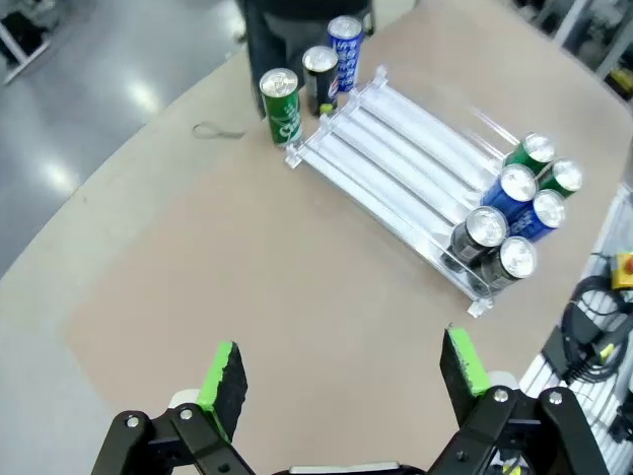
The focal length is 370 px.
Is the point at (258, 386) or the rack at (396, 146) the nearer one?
point at (258, 386)
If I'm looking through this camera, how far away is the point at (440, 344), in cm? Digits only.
48.8
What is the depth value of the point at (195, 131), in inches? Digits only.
65.6
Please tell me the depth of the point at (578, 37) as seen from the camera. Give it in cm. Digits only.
158.6
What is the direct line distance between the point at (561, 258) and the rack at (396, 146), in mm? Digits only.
342
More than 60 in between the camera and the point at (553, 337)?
no
